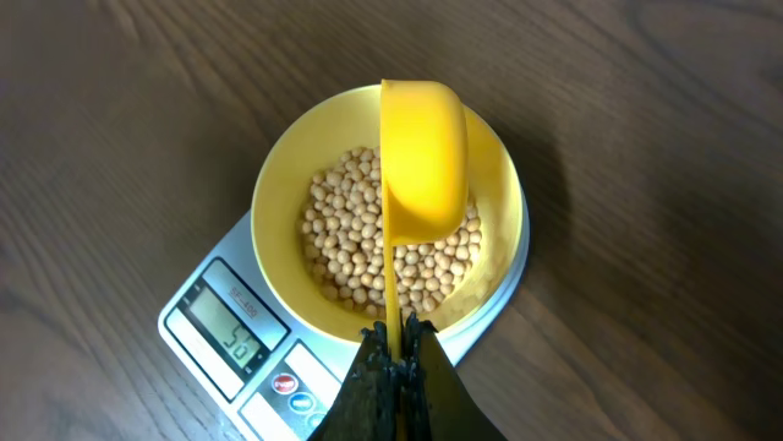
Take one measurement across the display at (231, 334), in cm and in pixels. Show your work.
Physical size ≈ 5.0 cm
Opposite edges: (197, 296), (251, 357)
Size in the image = √((251 − 197)² + (357 − 296)²) = 81 px
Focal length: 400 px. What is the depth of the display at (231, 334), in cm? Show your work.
Distance = focal length × physical size ÷ size in the image = 400 × 5.0 ÷ 81 = 24.7 cm
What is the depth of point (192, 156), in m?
0.290
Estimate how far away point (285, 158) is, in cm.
19.3
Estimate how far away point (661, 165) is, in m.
0.246
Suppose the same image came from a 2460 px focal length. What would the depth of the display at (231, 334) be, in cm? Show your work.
Distance = focal length × physical size ÷ size in the image = 2460 × 5.0 ÷ 81 = 151.9 cm
